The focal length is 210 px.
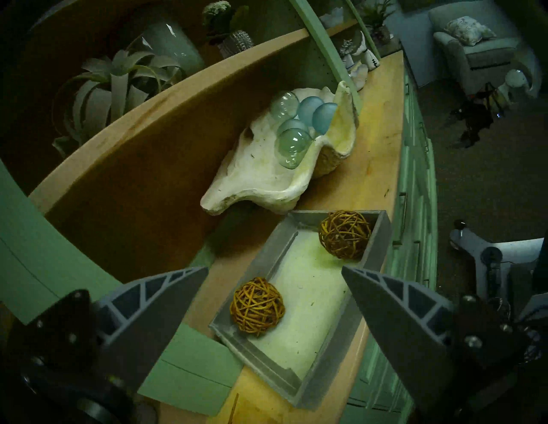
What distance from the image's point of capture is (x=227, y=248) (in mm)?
590

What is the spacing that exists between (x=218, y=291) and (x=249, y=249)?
4.87 inches

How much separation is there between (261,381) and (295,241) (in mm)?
253

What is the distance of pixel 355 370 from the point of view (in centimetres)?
21.7

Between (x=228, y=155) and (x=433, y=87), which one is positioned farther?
(x=433, y=87)

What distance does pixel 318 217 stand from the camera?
396 millimetres

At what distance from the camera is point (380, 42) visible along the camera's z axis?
1.714m

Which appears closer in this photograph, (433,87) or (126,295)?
(126,295)

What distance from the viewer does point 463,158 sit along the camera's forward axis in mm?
1223

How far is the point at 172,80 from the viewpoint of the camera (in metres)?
0.325

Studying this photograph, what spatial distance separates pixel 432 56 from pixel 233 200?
10.214 ft

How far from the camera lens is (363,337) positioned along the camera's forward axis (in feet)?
0.782

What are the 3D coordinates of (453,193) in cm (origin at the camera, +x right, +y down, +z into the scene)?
(109.1, -12.1, 111.7)

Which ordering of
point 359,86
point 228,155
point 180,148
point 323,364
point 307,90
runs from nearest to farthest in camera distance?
point 323,364 → point 180,148 → point 228,155 → point 307,90 → point 359,86

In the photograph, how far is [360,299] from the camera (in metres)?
0.093

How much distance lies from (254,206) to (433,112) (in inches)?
86.25

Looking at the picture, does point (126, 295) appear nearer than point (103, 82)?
Yes

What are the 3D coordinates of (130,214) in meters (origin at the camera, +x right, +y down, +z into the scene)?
(-0.342, 0.005, 0.468)

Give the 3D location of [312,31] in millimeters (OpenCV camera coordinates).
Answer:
(128, -595, 593)

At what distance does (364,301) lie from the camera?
3.52 inches

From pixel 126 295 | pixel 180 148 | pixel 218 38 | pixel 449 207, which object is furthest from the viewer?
pixel 449 207

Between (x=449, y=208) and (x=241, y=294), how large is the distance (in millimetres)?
1322

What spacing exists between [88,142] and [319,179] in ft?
1.623
